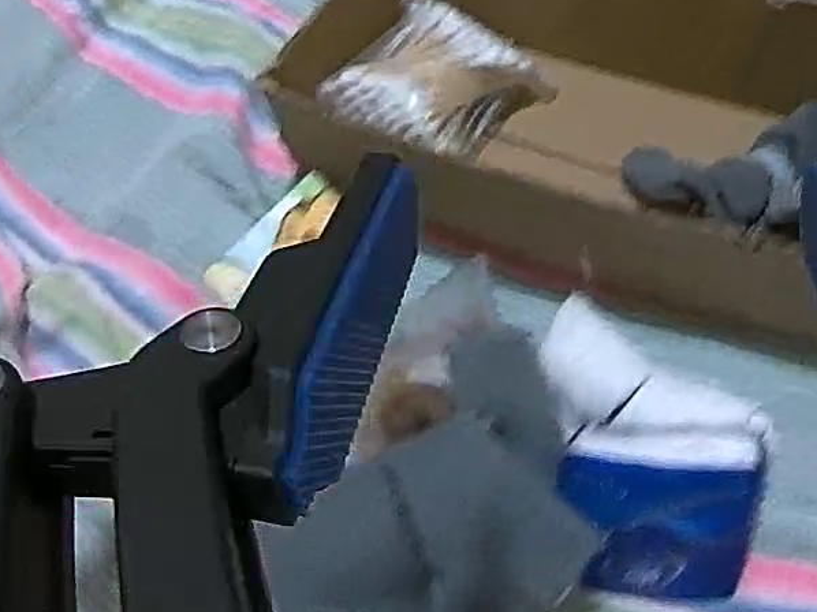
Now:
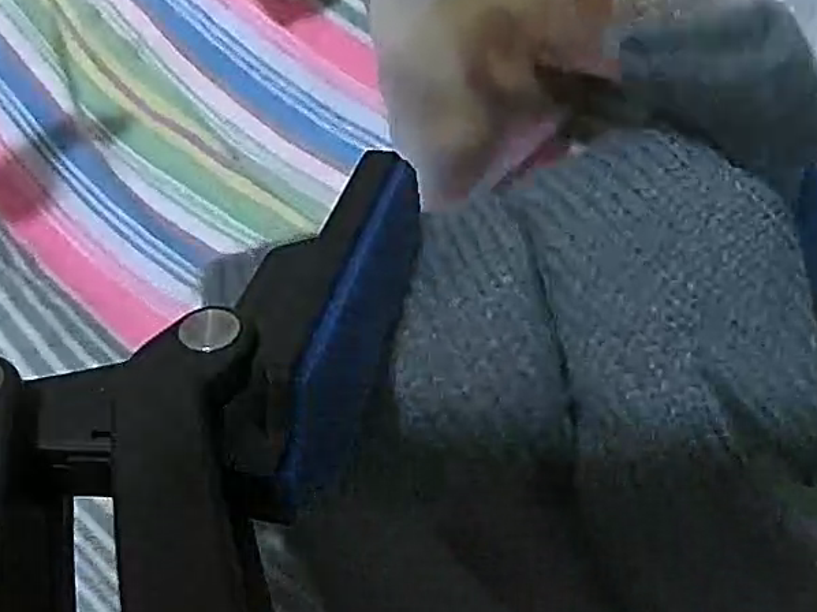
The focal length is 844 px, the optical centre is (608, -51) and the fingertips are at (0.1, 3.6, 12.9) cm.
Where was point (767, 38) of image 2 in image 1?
[534, 403]
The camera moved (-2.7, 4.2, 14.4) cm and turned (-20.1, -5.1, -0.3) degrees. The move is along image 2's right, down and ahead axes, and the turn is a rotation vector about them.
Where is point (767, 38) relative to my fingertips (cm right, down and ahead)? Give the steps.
Match in image 1: (534, 403)
Lens distortion: too large to triangulate
Depth ≈ 11.4 cm
Right of the camera = (x − centre x) × depth / focal length = (767 − 608) × 11.4 / 844 = 2.1 cm
Down from the camera = (y − centre y) × depth / focal length = (38 − (-51)) × 11.4 / 844 = 1.2 cm
From the fingertips = (right, down, depth) − fingertips = (2.1, 1.2, 11.4) − (0.1, 3.6, 12.9) = (2.0, -2.4, -1.5) cm
Would closing now pinch that exact spot? no
